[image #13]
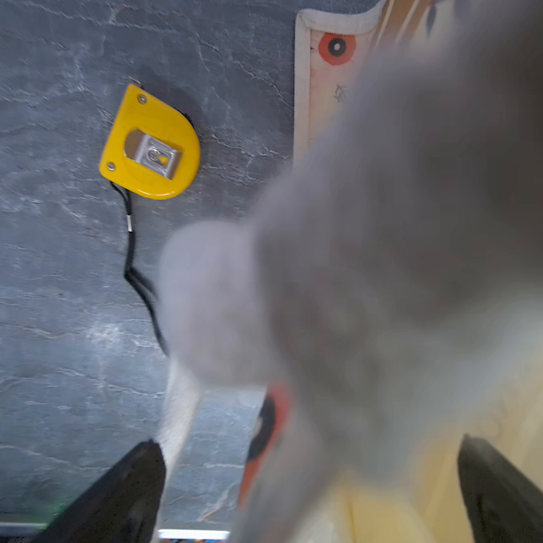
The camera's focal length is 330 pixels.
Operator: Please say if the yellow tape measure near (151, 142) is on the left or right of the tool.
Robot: left
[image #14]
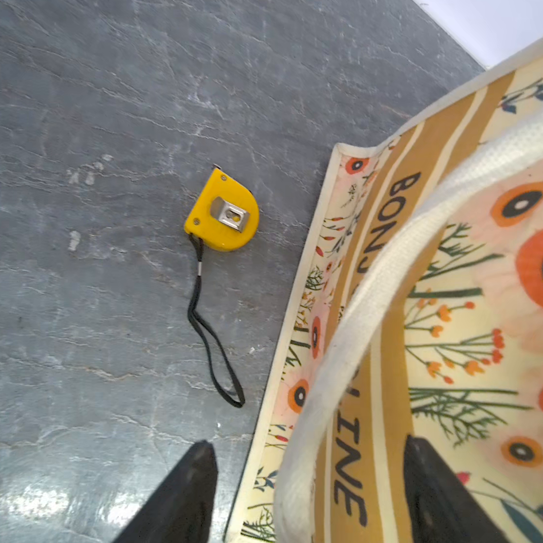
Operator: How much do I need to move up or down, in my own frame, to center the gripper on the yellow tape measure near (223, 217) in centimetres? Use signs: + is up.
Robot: 0.3
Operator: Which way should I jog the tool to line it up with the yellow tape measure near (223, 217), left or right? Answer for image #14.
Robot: left
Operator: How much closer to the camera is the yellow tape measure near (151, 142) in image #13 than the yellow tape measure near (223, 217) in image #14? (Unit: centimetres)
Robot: 6.9
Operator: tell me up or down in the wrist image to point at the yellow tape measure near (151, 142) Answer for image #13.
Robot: up
